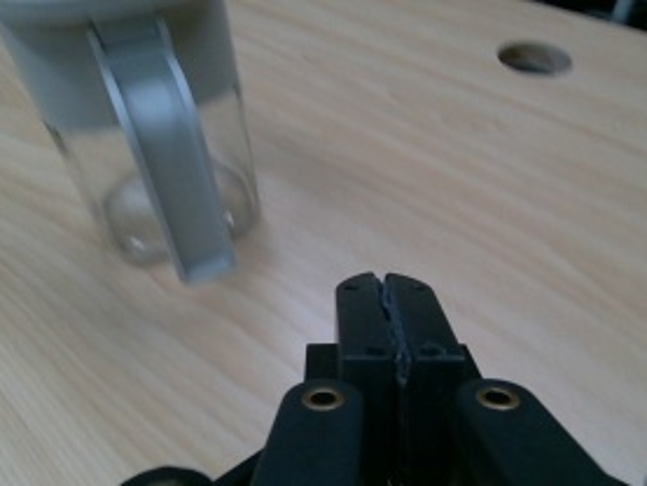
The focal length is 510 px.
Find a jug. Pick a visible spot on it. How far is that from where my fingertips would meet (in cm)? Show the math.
Where the fingertips would meet: at (378, 309), depth ~ 11.2 cm
Jug: at (122, 61), depth ~ 15.1 cm
Forward = object depth - fingertip depth = 15.1 - 11.2 = 3.9 cm
Right of the fingertips ~ -7.3 cm
Down from the fingertips ~ -7.2 cm
Distance = sqrt(forward**2 + right**2 + down**2) = sqrt(3.9**2 + (-7.3)**2 + (-7.2)**2) = 11.0 cm
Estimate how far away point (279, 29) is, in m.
0.383
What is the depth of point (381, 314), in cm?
9.3
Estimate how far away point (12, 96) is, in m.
0.322
